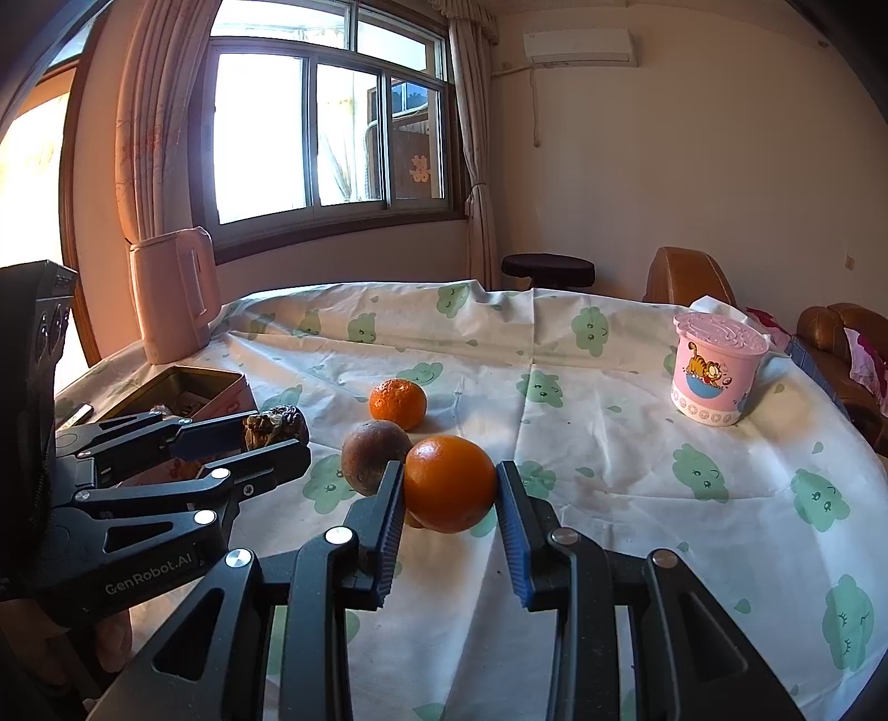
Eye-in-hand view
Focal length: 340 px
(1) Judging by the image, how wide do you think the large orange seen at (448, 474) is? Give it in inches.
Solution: The large orange seen at (448, 474): about 1.2 in.
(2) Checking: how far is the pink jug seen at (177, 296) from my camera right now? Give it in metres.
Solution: About 0.410 m.
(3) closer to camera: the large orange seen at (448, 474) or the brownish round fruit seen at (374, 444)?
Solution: The large orange, it seems.
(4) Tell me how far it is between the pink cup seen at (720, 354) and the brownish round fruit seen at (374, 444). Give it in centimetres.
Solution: About 27.7 cm, straight-line.
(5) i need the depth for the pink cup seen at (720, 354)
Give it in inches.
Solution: Close to 8.6 in.
